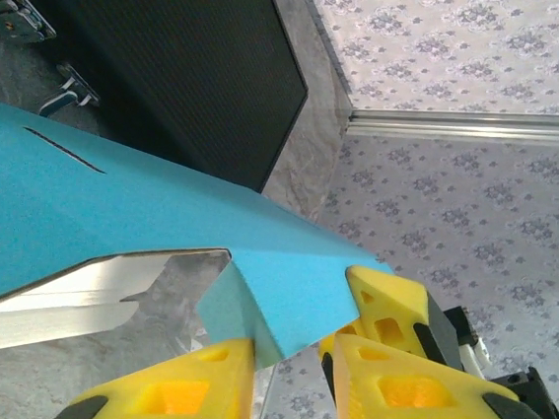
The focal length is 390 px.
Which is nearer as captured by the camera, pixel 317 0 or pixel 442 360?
pixel 442 360

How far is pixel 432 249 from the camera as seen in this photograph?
2.333 ft

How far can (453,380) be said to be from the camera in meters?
0.066

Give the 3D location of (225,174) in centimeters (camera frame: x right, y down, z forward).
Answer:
(-5.0, -3.2, 35.6)

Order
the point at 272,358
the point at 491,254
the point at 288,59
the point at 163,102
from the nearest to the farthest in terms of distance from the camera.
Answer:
the point at 272,358 < the point at 163,102 < the point at 288,59 < the point at 491,254

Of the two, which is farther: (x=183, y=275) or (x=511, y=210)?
(x=511, y=210)

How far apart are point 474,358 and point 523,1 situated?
0.494 meters

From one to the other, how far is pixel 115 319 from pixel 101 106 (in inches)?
7.50

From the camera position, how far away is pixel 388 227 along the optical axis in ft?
2.493

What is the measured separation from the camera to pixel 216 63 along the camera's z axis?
324 mm

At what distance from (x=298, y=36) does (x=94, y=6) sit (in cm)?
38.8

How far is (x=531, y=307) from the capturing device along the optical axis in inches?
24.13

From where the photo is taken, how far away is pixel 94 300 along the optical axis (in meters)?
0.328

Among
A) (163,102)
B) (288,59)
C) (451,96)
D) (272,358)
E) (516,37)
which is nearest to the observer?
(272,358)

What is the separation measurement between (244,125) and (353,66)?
42.6 cm

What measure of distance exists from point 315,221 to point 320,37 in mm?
316

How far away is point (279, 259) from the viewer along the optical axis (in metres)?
0.134

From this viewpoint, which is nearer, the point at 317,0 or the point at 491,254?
the point at 317,0

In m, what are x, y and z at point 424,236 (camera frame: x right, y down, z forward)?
(0.274, 0.050, 0.726)

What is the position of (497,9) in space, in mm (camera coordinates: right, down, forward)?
(298, -273, 518)

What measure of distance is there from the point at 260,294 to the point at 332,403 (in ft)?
2.190

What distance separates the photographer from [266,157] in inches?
16.24

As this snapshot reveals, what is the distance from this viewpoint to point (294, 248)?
155 millimetres
